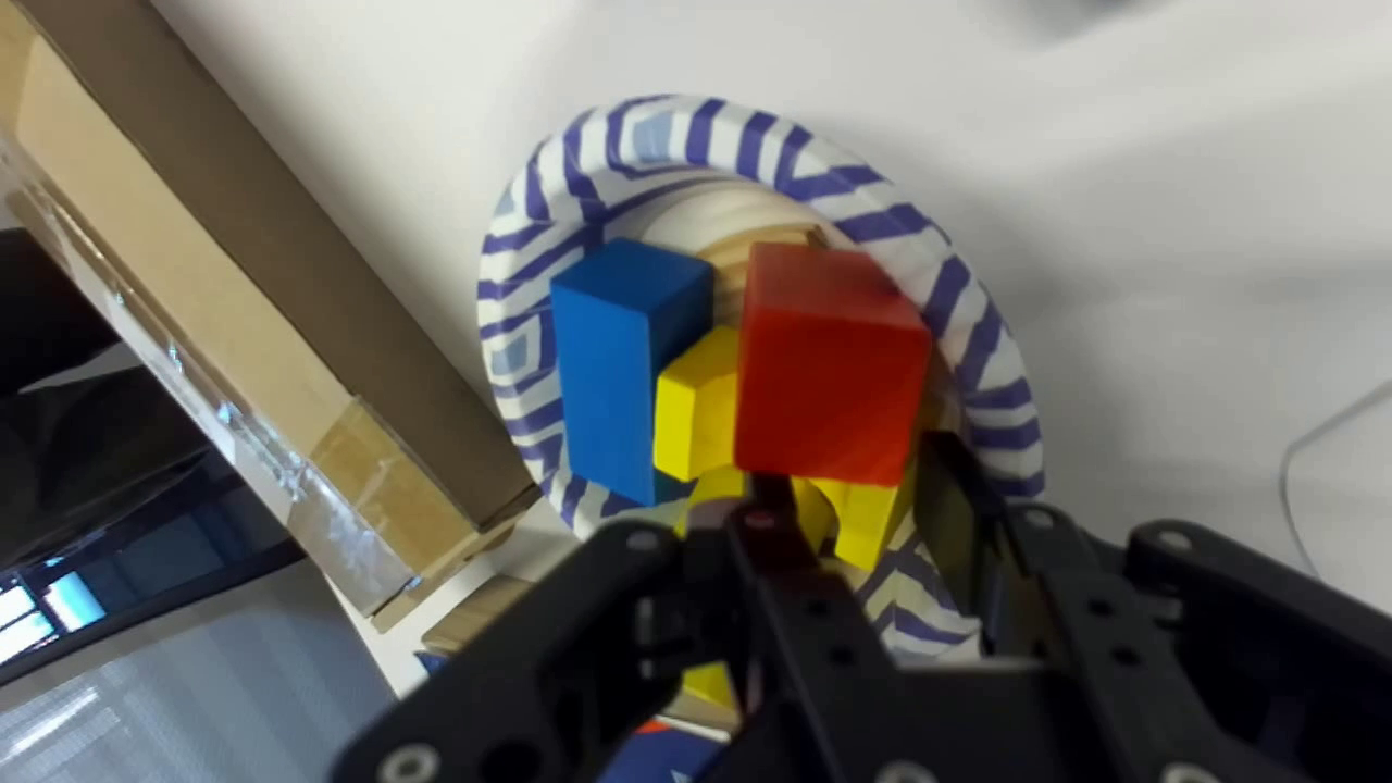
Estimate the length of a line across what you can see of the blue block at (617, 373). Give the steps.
True size: about 6.3 cm
Edge pixels: (595, 483), (644, 244)
Apparent size = sqrt((644 - 595)^2 + (483 - 244)^2) = 244 px
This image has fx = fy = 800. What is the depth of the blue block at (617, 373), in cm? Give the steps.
Distance = focal length * true size / apparent size = 800 * 6.3 / 244 = 20.7 cm
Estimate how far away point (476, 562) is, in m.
0.364
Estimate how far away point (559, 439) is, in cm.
22.2
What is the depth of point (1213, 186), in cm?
14.2
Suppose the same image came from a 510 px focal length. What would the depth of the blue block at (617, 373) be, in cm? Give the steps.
Distance = focal length * true size / apparent size = 510 * 6.3 / 244 = 13.2 cm
